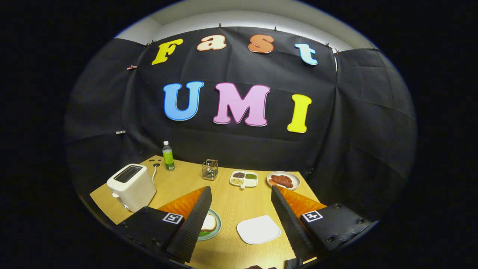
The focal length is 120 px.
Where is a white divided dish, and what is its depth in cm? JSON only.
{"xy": [249, 182], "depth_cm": 63.0}
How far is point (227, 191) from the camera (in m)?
0.56
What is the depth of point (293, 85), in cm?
72.0
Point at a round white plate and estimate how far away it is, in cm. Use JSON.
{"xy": [279, 173], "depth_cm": 72.4}
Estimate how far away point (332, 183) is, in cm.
65.4
